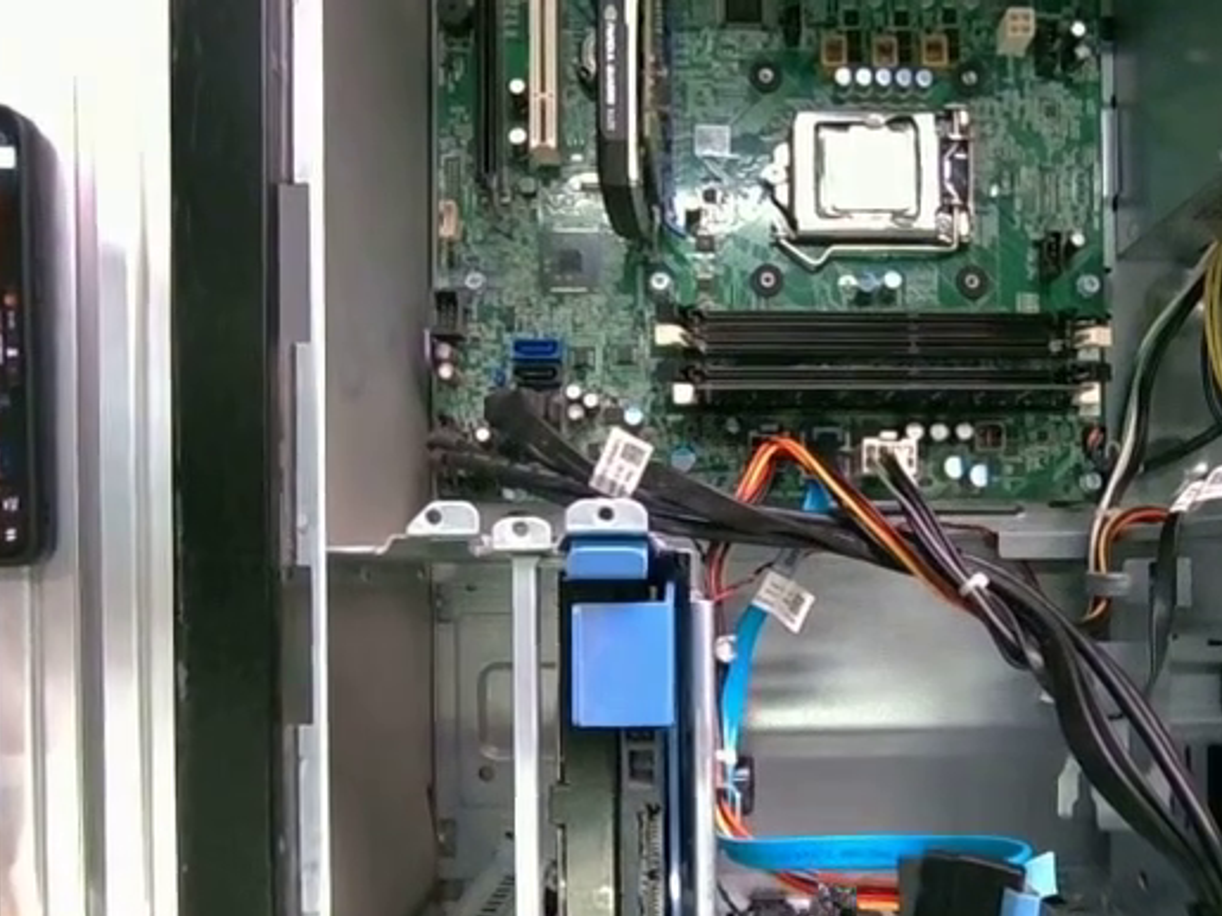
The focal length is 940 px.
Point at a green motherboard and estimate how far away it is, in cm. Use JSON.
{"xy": [539, 274], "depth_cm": 33.6}
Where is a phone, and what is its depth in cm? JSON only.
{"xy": [17, 463], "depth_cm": 33.6}
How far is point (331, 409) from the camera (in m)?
0.25
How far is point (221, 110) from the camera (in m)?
0.18
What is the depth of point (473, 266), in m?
0.34
